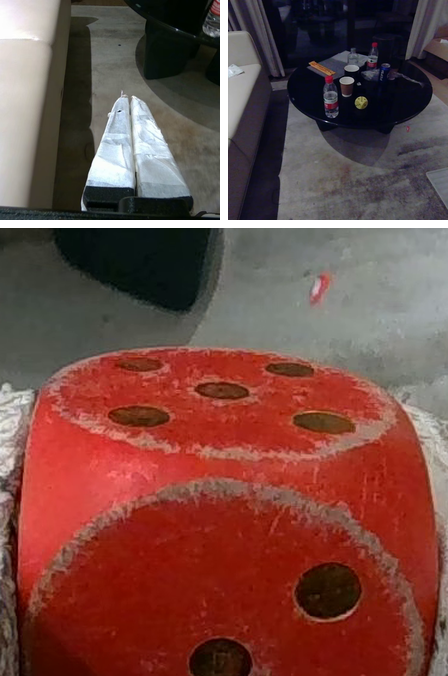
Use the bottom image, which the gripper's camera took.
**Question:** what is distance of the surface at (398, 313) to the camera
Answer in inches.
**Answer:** Close to 41.5 inches.

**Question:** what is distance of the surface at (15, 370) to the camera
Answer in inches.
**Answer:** Close to 38.2 inches.

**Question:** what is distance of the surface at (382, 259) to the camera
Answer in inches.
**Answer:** Close to 44.2 inches.

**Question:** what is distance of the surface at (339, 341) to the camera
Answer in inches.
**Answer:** Close to 40.1 inches.

